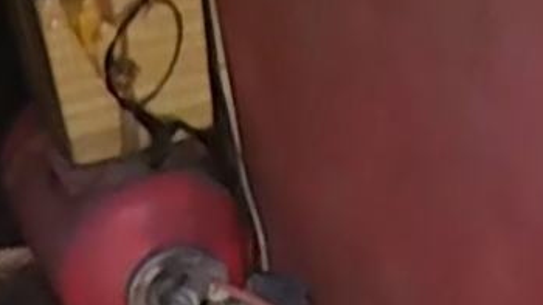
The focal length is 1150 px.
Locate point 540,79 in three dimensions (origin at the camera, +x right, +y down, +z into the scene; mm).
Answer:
(210, -57, 917)

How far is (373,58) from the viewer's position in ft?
4.155

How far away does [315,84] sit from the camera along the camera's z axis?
1.455m

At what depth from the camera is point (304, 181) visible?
1.572 meters

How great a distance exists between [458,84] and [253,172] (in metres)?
0.752

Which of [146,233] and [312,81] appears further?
[146,233]

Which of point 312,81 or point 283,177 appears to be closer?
point 312,81

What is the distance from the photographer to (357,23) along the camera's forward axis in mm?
1285

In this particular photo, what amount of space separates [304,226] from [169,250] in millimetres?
211

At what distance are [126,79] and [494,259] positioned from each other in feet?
2.662

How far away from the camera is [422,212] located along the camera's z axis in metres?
1.170

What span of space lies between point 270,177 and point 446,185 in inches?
25.29

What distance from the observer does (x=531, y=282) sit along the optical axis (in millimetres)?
979

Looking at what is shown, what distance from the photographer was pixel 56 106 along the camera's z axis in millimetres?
1693

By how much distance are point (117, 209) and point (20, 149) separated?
7.83 inches

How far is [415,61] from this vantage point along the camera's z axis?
118.4 centimetres

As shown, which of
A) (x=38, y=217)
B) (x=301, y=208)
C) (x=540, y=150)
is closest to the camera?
(x=540, y=150)

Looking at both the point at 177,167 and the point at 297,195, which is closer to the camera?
the point at 297,195

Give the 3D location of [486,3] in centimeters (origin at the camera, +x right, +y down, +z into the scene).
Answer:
(18.8, -13.0, 102.4)

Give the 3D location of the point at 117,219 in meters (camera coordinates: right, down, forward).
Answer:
(-0.233, 0.100, 1.716)

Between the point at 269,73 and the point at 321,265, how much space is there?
11.02 inches

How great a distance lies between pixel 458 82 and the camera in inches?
43.11

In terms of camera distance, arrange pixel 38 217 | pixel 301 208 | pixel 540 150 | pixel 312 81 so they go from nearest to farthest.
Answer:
pixel 540 150 < pixel 312 81 < pixel 301 208 < pixel 38 217
